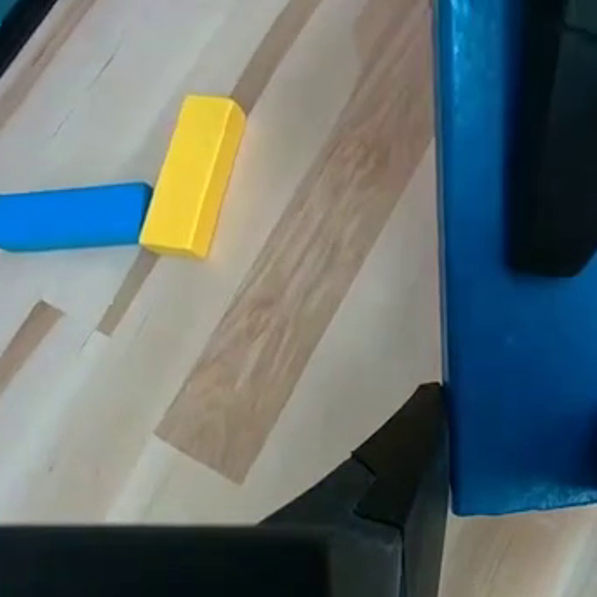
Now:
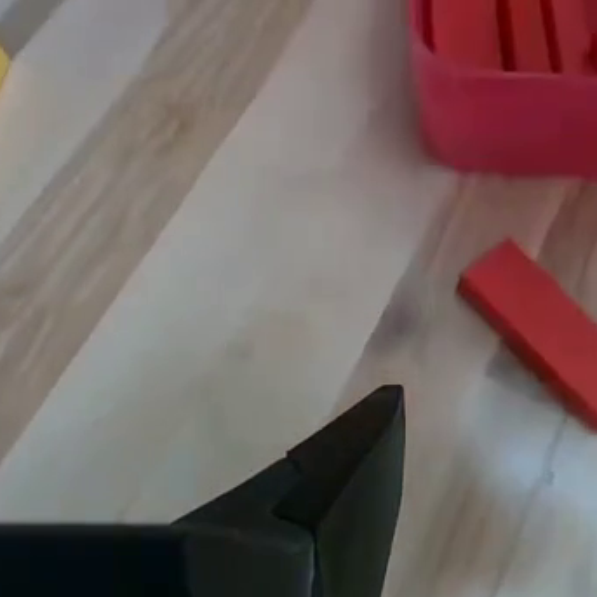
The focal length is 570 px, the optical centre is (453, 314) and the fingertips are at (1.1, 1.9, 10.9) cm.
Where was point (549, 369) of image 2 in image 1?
out of view
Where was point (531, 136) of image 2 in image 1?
out of view
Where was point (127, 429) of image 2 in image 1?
[354, 419]
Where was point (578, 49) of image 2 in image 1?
out of view
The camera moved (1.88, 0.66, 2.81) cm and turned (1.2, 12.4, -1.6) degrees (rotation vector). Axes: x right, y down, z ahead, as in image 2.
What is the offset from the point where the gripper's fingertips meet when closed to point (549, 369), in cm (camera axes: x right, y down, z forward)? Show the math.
Match in image 1: out of view, so can't triangulate
Depth by eye ~ 19.9 cm
Right of the camera = (x - centre x) * depth / focal length = (549 - 453) * 19.9 / 570 = 3.4 cm
Down from the camera = (y - centre y) * depth / focal length = (369 - 314) * 19.9 / 570 = 1.9 cm
Offset = (right, down, depth) - fingertips = (3.4, 1.9, 19.9) - (1.1, 1.9, 10.9) = (2.3, 0.0, 9.0) cm
Would closing now pinch that exact spot? no
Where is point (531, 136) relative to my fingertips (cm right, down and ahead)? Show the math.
Match in image 1: out of view, so can't triangulate
Depth by eye ~ 19.9 cm
Right of the camera = (x - centre x) * depth / focal length = (531 - 453) * 19.9 / 570 = 2.7 cm
Down from the camera = (y - centre y) * depth / focal length = (136 - 314) * 19.9 / 570 = -6.2 cm
Offset = (right, down, depth) - fingertips = (2.7, -6.2, 19.9) - (1.1, 1.9, 10.9) = (1.6, -8.1, 9.0) cm
Would closing now pinch that exact spot? no
